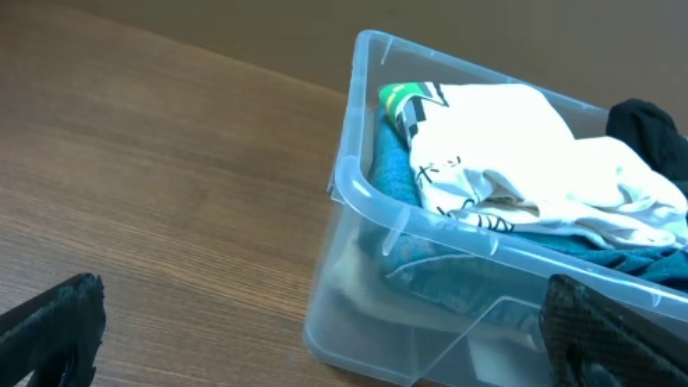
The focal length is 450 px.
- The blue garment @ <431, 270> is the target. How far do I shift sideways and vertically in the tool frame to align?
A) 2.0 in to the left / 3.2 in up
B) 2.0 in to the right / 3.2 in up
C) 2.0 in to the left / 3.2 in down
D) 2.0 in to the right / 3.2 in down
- D
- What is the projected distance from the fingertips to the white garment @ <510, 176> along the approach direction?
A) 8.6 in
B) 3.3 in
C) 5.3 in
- C
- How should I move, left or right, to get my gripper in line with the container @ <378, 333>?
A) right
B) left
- A
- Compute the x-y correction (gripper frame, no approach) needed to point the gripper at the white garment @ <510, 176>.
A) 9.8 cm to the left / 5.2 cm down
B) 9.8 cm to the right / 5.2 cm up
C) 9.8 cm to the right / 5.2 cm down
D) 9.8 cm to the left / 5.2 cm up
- C
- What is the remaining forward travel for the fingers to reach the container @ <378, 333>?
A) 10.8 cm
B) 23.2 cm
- A
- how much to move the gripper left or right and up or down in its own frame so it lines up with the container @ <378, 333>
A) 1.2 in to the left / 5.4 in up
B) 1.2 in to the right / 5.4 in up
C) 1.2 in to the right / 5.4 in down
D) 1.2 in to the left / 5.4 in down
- C
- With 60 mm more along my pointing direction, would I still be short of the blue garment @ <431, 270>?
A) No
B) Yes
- B
